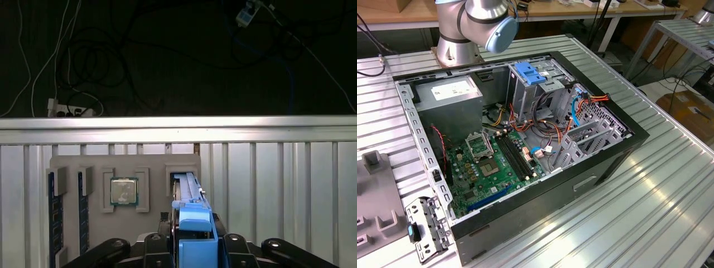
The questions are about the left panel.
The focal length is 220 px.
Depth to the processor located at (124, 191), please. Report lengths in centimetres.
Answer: 29.0 centimetres
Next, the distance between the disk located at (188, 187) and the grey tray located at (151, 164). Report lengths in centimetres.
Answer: 11.1 centimetres
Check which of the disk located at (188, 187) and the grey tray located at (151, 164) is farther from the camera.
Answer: the grey tray
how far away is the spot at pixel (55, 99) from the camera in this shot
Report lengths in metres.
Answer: 1.135 metres
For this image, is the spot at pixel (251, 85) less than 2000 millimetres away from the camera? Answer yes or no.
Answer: yes
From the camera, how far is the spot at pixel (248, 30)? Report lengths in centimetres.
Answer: 115.2 centimetres
